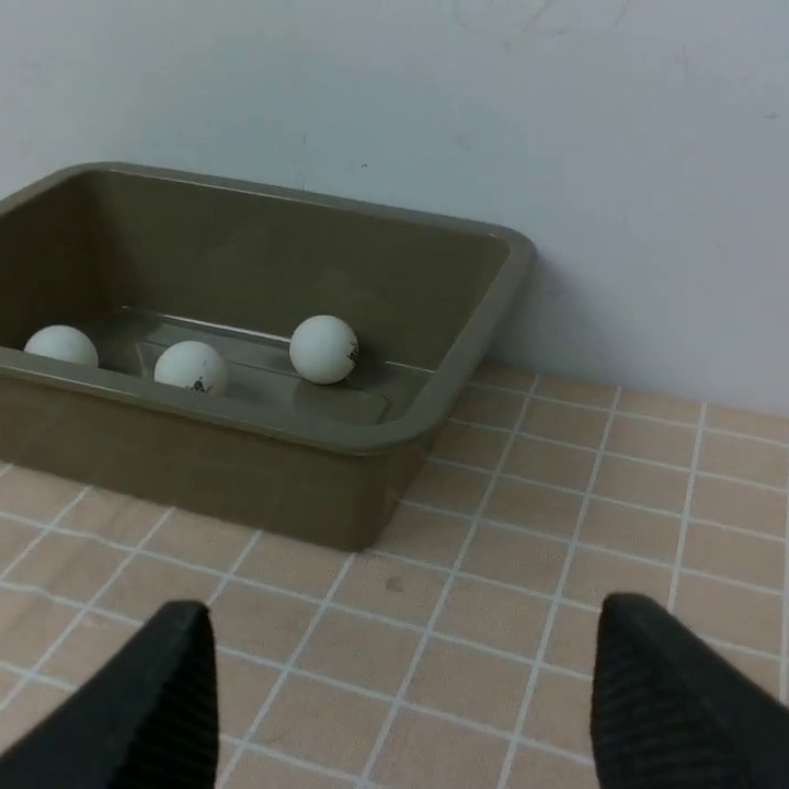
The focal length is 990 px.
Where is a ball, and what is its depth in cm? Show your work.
Location: (321, 341)
Edges: (289, 349), (357, 349)
Apparent span = 357 - 289 = 68 px
True span: about 3.9 cm
Distance from the camera = focal length * true span / apparent span = 990 * 3.9 / 68 = 56.8 cm
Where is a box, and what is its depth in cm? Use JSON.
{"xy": [150, 255], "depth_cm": 63.4}
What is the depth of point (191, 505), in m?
0.484
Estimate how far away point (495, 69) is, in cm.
52.3
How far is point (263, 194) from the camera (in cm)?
59.2
